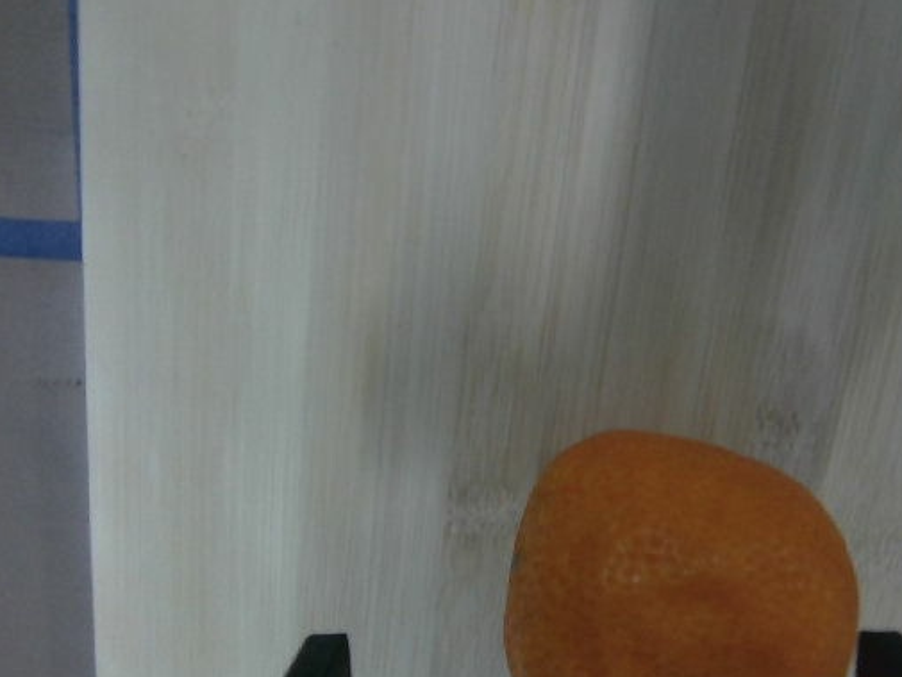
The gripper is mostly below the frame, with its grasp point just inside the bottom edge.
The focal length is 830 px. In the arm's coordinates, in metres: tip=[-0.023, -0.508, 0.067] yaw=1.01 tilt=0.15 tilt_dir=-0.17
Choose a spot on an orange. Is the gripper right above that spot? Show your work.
Orange: pixel (679, 622)
Going straight down, the gripper lands at: (596, 654)
Offset right in the picture ≈ 0.015 m
Offset up in the picture ≈ 0.008 m
Picture right, in the arm's axes = (cos(yaw), sin(yaw)) = (cos(1.01), sin(1.01)) = (0.532, 0.847)
Picture up, in the arm's axes = (-sin(yaw), cos(yaw)) = (-0.847, 0.532)
Move = offset right × picture right + offset up × picture up = 0.015 × (0.532, 0.847) + 0.008 × (-0.847, 0.532) = (0.001, 0.017) m
New position = tip + move = (-0.023, -0.508) + (0.001, 0.017) = (-0.022, -0.491) m
Distance to move = √(0.001² + 0.017²) = 0.017 m
Lined up (within 0.02 m)? 0.017 < 0.02, so yes
